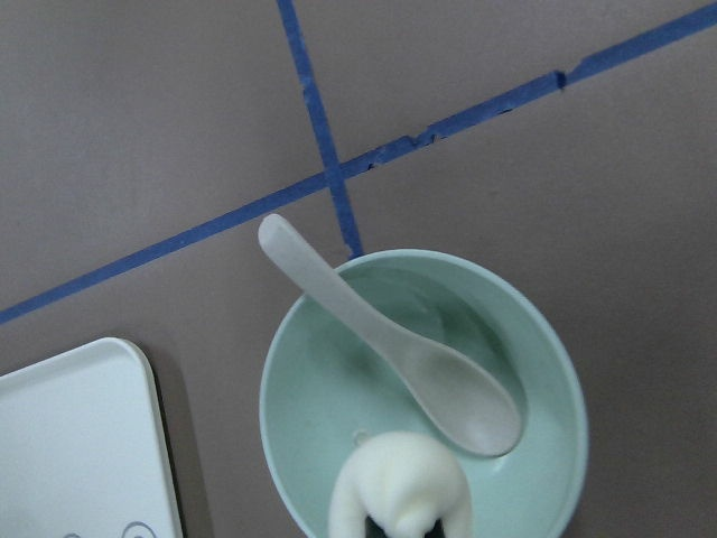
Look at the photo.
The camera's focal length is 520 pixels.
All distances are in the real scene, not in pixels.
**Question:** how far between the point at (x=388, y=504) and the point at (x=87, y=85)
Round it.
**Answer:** It's about 0.38 m.

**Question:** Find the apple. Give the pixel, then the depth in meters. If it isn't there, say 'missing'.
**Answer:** missing

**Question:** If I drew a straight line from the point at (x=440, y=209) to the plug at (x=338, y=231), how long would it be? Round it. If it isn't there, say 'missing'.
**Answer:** missing

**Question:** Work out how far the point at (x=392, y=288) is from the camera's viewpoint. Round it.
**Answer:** Its depth is about 0.24 m.

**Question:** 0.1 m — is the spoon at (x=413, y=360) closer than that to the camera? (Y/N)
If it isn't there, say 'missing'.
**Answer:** N

